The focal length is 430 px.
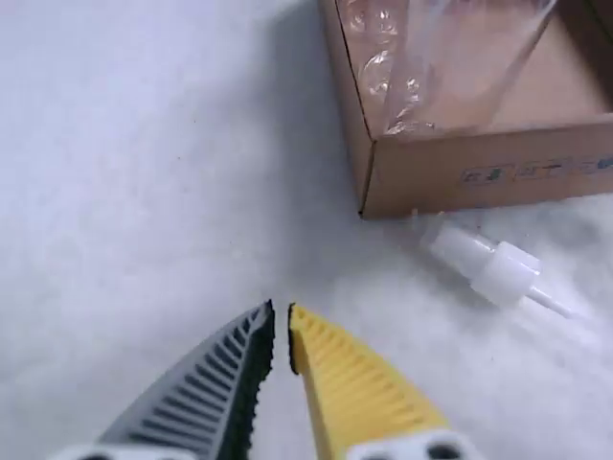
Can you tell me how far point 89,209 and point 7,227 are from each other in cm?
3.4

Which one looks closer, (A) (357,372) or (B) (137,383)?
(A) (357,372)

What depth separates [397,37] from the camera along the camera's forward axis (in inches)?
8.75

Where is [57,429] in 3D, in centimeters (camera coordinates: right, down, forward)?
(-8.7, 6.9, 15.0)

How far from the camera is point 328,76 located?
0.729 feet

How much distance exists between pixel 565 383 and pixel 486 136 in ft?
0.31

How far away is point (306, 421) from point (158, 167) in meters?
0.13

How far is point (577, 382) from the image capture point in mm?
157

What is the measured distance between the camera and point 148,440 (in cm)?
7.7

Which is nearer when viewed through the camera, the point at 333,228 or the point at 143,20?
the point at 333,228

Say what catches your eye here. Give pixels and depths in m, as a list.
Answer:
- cardboard box [479, 172]: 0.166 m

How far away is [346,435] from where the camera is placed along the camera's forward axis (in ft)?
0.26

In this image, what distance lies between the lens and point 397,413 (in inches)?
3.31

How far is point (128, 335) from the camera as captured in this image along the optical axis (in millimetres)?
164

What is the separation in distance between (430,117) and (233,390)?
0.16 m

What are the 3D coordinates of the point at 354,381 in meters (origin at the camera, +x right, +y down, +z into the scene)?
(0.010, 0.032, 0.094)

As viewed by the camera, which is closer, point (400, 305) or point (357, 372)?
point (357, 372)

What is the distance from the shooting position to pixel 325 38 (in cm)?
23.3
